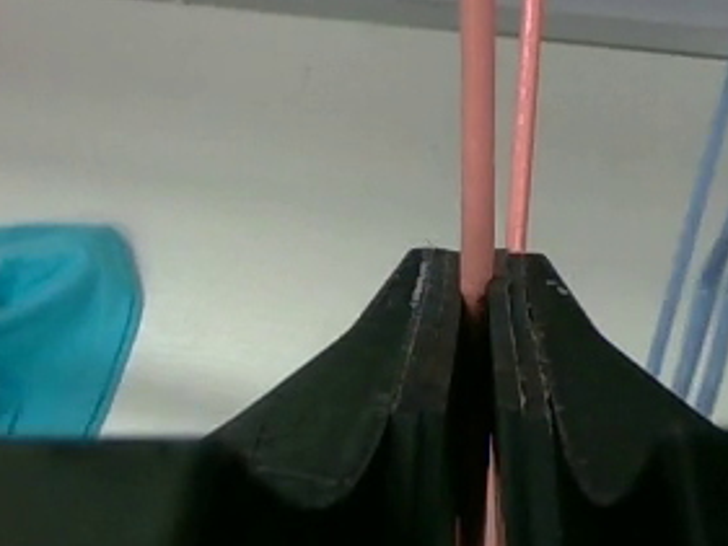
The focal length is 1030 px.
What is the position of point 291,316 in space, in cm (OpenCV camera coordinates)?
(-4.0, 2.3, 59.4)

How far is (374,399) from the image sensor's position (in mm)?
90

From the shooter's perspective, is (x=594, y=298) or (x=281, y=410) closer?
(x=281, y=410)

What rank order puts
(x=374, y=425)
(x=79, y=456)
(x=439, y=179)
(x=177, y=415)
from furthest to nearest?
(x=439, y=179), (x=177, y=415), (x=374, y=425), (x=79, y=456)

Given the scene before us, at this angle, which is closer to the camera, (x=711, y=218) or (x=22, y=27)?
(x=711, y=218)

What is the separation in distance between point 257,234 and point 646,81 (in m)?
0.263

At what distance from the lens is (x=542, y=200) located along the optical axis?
1.990ft

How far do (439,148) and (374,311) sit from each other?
0.522 meters

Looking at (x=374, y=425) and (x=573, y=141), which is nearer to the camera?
(x=374, y=425)

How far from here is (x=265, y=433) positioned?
0.083 metres

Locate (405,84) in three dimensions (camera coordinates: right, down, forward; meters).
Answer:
(0.027, -0.122, 0.651)

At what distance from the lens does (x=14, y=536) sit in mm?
34

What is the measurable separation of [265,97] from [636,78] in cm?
23.9

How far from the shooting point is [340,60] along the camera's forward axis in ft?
2.180

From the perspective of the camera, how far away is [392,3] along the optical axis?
688 mm

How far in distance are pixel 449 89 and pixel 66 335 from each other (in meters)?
0.270

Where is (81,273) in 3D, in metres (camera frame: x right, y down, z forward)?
(-0.156, -0.002, 0.592)

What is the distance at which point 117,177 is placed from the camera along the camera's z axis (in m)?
0.644

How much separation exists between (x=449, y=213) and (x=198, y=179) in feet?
0.511

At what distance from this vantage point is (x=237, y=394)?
22.78 inches

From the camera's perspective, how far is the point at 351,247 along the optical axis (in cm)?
60.8

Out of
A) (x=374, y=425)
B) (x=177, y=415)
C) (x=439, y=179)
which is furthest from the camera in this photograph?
(x=439, y=179)
